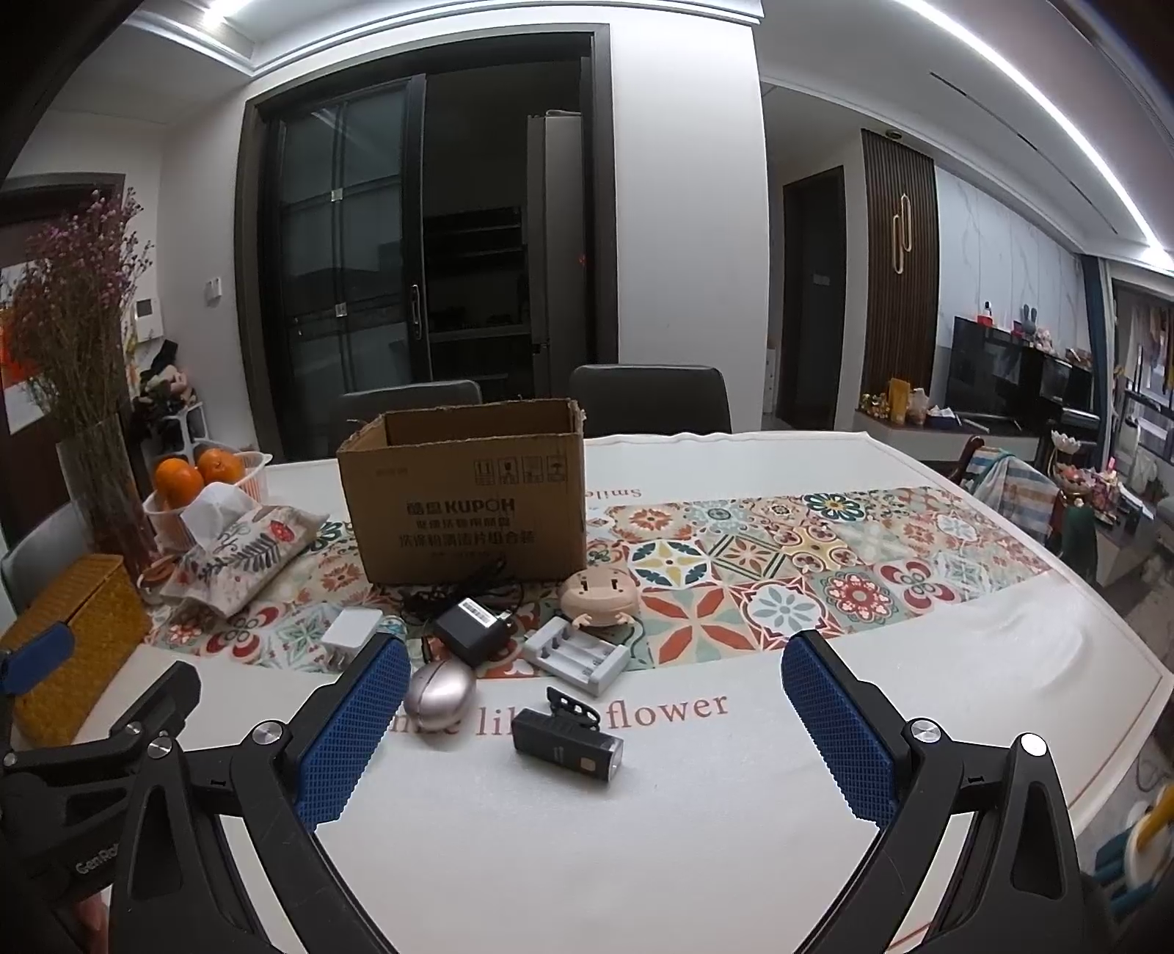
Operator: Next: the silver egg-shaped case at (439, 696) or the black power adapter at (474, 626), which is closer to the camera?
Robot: silver egg-shaped case
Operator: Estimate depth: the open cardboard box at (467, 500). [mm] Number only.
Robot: 390
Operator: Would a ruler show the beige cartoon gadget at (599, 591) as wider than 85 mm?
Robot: no
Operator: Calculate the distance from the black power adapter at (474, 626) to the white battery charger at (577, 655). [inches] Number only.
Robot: 3.3
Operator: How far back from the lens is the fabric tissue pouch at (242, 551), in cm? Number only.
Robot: 39.3
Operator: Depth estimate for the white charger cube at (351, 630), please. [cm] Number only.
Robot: 33.9
